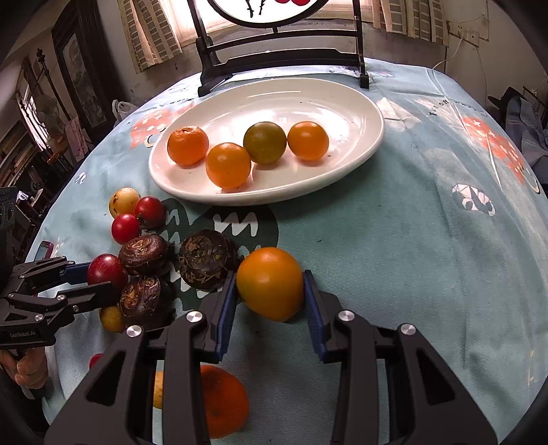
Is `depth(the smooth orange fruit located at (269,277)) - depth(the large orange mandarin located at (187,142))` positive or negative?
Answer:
negative
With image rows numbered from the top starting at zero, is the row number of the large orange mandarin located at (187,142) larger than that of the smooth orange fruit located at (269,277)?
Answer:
no
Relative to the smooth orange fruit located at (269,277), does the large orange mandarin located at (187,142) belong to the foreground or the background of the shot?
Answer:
the background
